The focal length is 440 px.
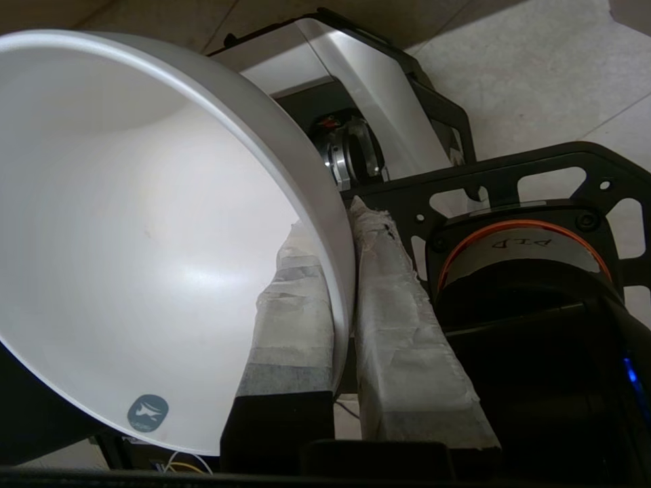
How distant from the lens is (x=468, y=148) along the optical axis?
2.385 ft

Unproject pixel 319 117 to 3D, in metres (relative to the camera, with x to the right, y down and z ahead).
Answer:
(-0.010, -0.209, 0.719)

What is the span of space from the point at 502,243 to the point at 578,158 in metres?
0.074

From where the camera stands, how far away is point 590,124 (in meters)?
0.836

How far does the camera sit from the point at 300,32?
25.75 inches

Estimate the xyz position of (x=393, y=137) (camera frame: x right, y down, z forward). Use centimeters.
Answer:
(10.8, -17.0, 69.9)

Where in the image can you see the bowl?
(97, 230)

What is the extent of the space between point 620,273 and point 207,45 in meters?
0.903

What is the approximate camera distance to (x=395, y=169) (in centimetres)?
72.9

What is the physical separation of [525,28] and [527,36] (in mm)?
15

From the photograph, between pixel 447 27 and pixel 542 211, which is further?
pixel 447 27

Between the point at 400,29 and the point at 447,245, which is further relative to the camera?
the point at 400,29

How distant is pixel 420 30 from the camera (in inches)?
32.40

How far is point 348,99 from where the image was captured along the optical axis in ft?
2.266

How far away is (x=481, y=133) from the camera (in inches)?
35.23

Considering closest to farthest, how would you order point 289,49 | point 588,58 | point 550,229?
point 550,229, point 289,49, point 588,58

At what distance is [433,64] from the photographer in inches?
33.43

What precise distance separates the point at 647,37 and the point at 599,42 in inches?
2.75
